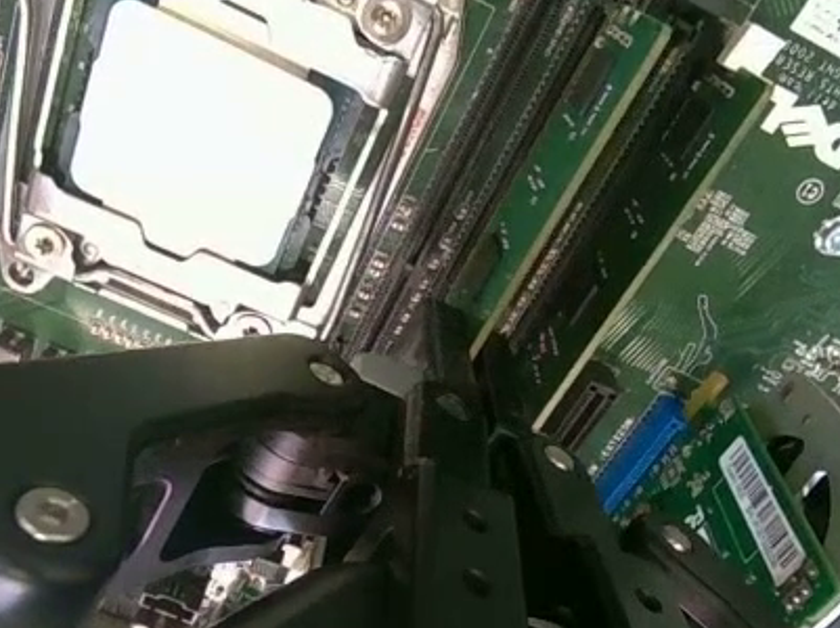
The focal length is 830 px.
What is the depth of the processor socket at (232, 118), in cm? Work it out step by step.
True size ~ 7.8 cm
Opposite edges: (13, 90), (416, 142)
Size in the image = sqrt((416 - 13)**2 + (142 - 90)**2) = 406 px
Distance = focal length * true size / size in the image = 830 * 7.8 / 406 = 15.9 cm
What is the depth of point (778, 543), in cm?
13.7
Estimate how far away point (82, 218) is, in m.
0.17
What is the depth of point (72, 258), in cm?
17.4
